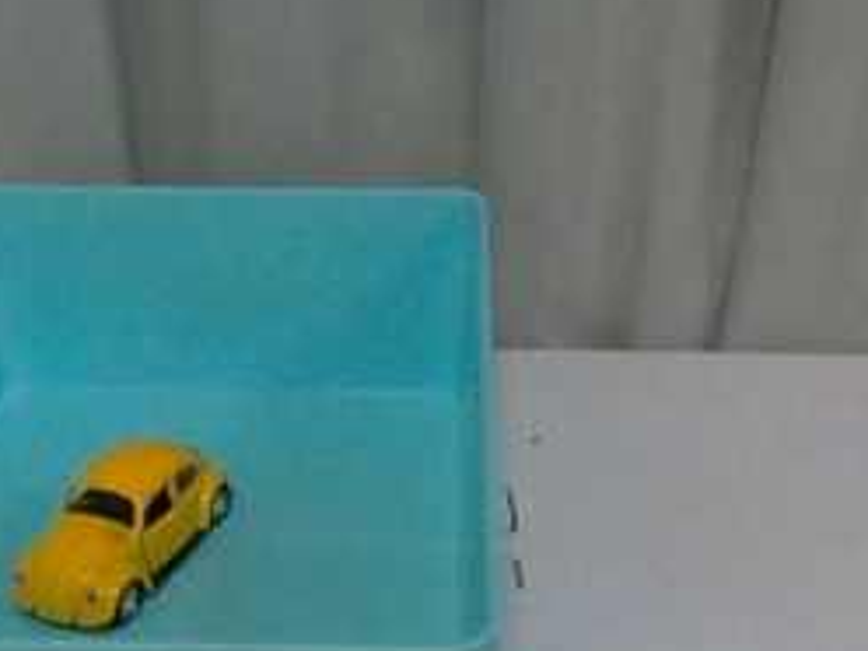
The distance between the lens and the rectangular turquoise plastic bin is 0.524 metres.
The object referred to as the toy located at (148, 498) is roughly 0.085 metres long.
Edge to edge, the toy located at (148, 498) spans 0.048 metres.
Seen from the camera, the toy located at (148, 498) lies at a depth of 0.514 metres.
